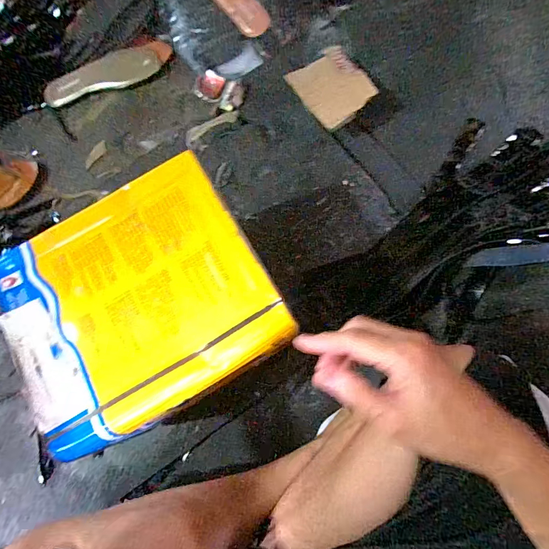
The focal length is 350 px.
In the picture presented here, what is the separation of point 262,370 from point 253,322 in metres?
0.25

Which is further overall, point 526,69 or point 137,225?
point 526,69

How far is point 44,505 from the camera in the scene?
0.51m

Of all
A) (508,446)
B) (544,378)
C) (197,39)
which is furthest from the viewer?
(197,39)

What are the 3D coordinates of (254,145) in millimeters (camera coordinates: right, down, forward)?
(-37, -243, 665)

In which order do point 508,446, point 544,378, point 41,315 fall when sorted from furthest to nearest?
point 544,378, point 41,315, point 508,446

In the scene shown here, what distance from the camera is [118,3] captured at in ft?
2.65

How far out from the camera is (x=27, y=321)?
0.36 metres

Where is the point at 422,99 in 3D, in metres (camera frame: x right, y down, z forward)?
(0.289, -0.343, 0.691)

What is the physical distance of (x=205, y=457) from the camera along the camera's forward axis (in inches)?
21.12

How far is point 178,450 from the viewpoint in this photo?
535 millimetres

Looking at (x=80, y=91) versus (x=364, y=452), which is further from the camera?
(x=80, y=91)

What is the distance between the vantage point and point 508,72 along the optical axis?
0.67 m

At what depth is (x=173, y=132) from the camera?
2.404ft

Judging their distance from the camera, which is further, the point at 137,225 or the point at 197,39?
the point at 197,39

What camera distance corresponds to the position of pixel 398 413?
246 mm

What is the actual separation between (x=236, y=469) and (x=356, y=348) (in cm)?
38.2

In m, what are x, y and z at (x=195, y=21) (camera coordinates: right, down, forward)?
(-0.167, -0.536, 0.748)

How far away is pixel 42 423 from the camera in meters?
0.33

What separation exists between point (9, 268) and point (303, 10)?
30.30 inches

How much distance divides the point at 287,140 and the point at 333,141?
0.283 ft

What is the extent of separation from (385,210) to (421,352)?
0.39m

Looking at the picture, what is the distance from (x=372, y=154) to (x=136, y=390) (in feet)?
1.80
